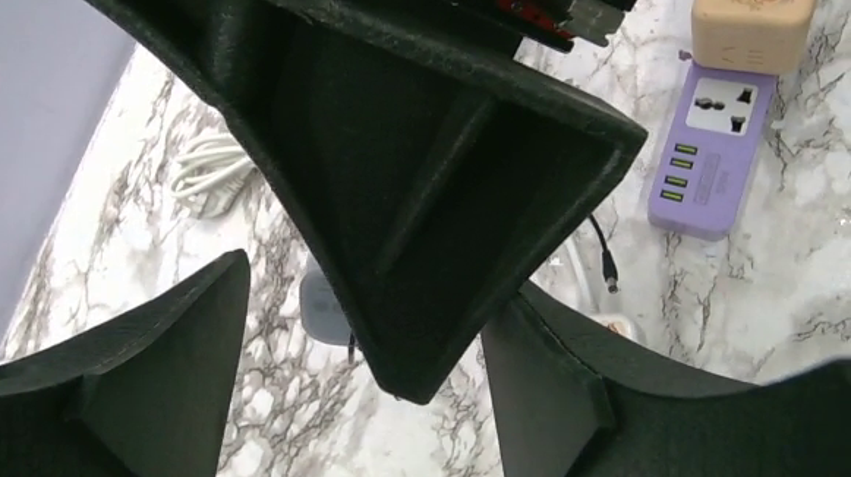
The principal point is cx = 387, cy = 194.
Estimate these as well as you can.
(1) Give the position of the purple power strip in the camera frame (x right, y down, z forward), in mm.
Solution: [203, -37, 352]
